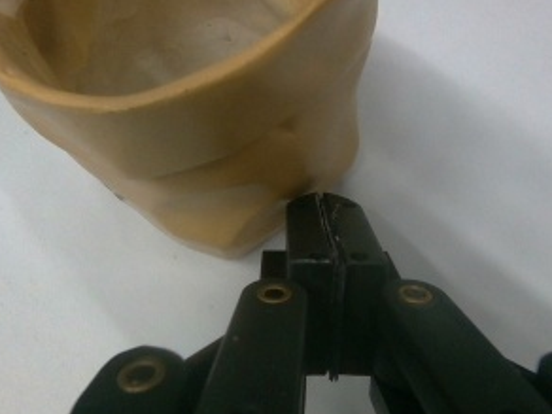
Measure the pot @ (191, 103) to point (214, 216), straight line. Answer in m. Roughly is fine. 0.04 m
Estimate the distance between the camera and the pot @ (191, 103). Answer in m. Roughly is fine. 0.05 m
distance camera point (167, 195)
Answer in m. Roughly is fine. 0.08 m
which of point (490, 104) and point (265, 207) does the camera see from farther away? point (490, 104)
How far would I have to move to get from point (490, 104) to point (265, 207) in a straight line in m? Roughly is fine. 0.09 m
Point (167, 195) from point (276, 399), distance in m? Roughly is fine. 0.04 m
